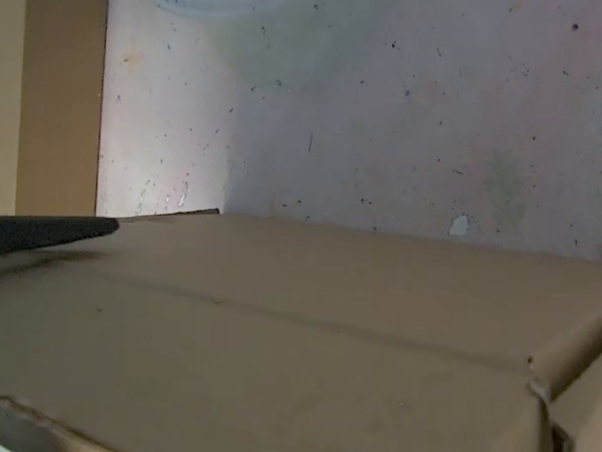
1. What distance is pixel (78, 19) from the camera at?
Pixel (78, 19) sits about 0.479 m away.
2. Which is closer: pixel (34, 67), pixel (313, 50)?
Pixel (313, 50) sits closer.
3. how far away is pixel (21, 161) from the camera in this shot
Somewhere near 0.462 m.
4. Camera-to-pixel (316, 144) range?
Somewhere near 0.355 m.
